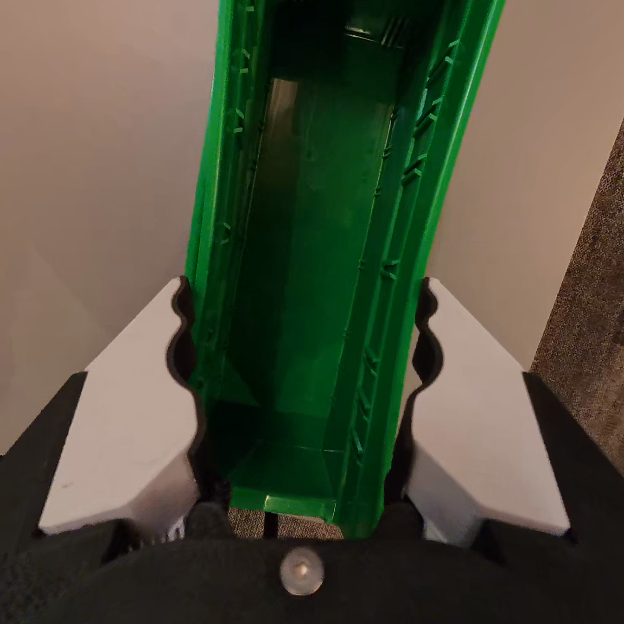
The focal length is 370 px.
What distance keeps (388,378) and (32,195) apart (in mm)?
290

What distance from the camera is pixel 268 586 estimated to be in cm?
4.8

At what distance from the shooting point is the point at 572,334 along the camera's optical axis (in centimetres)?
104.9

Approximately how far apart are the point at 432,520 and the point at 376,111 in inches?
8.75

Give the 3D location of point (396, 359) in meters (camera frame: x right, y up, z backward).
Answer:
(0.033, -0.020, -0.153)

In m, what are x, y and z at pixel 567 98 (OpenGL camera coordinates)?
(0.195, 0.163, -0.291)

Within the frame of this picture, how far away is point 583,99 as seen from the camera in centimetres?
29.2

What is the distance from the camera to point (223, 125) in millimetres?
140

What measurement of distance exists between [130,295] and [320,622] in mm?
289

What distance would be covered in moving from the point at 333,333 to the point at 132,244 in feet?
0.560

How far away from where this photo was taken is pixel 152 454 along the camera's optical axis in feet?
0.222

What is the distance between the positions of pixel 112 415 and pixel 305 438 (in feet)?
0.587

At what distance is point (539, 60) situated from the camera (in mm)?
285

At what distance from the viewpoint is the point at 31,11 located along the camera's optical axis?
255 millimetres

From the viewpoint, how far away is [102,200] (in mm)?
277

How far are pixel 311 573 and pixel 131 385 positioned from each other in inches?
2.14

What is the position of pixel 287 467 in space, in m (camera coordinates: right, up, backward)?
(-0.016, -0.093, -0.223)

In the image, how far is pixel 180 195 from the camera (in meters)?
0.281
